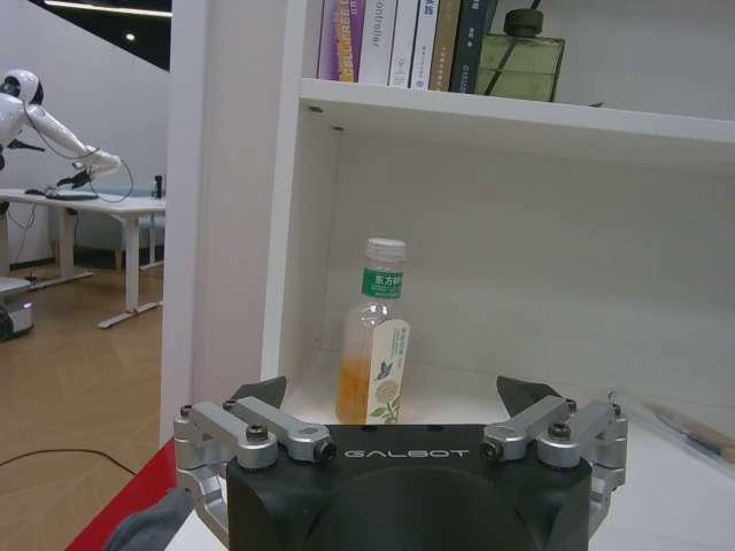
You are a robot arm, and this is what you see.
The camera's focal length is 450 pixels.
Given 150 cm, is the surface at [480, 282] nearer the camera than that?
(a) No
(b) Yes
(b)
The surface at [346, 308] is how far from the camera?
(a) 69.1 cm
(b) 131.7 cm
(a)
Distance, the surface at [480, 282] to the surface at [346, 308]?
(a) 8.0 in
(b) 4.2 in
(a)
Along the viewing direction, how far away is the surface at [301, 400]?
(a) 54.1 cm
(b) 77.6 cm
(a)
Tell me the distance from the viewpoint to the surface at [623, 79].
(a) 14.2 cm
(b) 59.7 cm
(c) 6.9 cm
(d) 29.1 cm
(b)
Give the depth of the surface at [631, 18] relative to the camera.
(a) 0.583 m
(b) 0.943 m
(a)
